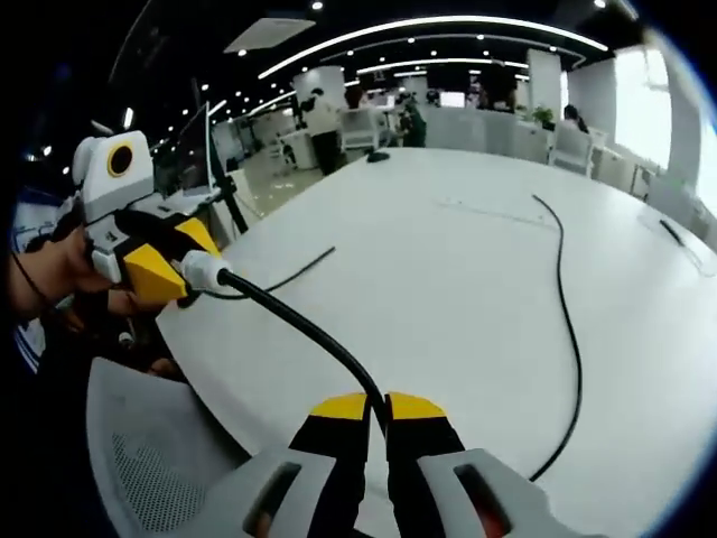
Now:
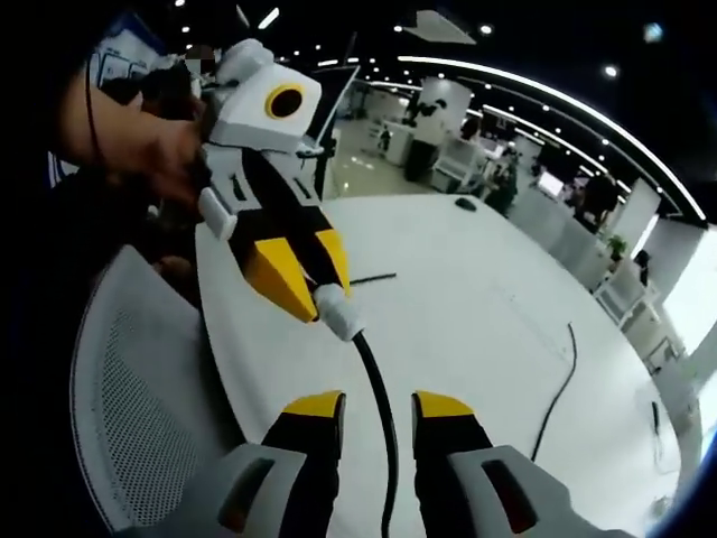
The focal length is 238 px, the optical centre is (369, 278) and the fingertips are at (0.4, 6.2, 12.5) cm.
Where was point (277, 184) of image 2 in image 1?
[139, 217]
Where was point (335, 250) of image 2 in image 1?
[196, 231]
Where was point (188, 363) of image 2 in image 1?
[194, 431]
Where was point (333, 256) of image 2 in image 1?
[194, 235]
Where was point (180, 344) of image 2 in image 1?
[181, 419]
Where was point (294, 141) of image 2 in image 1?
[147, 183]
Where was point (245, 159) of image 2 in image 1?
[117, 218]
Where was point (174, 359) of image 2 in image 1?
[179, 432]
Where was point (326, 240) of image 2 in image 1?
[186, 228]
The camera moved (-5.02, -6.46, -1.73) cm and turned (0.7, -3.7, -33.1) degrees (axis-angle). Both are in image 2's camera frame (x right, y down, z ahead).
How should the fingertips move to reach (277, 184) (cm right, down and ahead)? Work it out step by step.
Match in image 1: (139, 217)
Lens distortion: too large to triangulate
Depth ≈ 14.1 cm
Right of the camera ≈ -6.2 cm
Down from the camera ≈ -6.3 cm
From the fingertips = (right, down, depth) - fingertips = (-6.2, -6.3, 14.1) - (0.4, 6.2, 12.5) = (-6.6, -12.5, 1.6) cm
Between the fingers? no
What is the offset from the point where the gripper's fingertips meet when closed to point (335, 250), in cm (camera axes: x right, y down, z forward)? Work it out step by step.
Match in image 1: (196, 231)
Lens distortion: too large to triangulate
Depth ≈ 13.9 cm
Right of the camera = (x - centre x) · depth / focal length = (335 - 369) · 13.9 / 238 = -2.0 cm
Down from the camera = (y - centre y) · depth / focal length = (250 - 278) · 13.9 / 238 = -1.6 cm
From the fingertips = (right, down, depth) - fingertips = (-2.0, -1.6, 13.9) - (0.4, 6.2, 12.5) = (-2.4, -7.8, 1.4) cm
Between the fingers? no
